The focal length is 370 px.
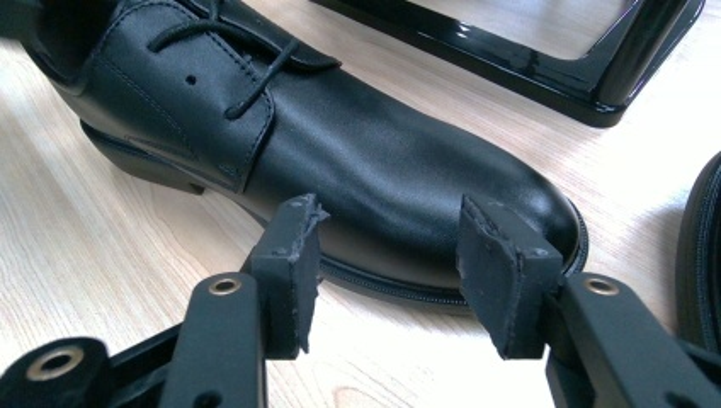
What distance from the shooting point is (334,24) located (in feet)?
0.978

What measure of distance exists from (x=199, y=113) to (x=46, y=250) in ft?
0.472

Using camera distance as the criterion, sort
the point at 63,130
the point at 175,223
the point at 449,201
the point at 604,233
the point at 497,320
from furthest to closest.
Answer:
1. the point at 63,130
2. the point at 175,223
3. the point at 604,233
4. the point at 449,201
5. the point at 497,320

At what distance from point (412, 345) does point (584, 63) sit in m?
0.197

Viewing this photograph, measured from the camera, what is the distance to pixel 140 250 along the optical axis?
0.678ft

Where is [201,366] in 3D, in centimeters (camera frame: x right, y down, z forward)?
(-2.2, 2.2, 5.1)

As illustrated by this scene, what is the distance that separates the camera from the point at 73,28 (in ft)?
0.507

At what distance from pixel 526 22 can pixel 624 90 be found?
4.15 inches

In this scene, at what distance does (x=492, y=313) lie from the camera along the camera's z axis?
8.1 cm

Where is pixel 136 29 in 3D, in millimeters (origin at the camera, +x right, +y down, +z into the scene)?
(-96, -75, 157)

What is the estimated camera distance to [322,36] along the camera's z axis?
0.292 metres

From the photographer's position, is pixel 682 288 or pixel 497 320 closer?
pixel 497 320

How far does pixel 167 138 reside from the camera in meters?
0.165

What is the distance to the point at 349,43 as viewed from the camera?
0.283 m

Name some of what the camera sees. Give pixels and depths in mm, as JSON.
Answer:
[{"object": "shoe", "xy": [357, 160], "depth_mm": 148}]

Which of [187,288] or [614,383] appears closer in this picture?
[614,383]

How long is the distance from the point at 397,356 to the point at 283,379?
0.051 meters

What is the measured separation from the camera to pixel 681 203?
18.3 cm
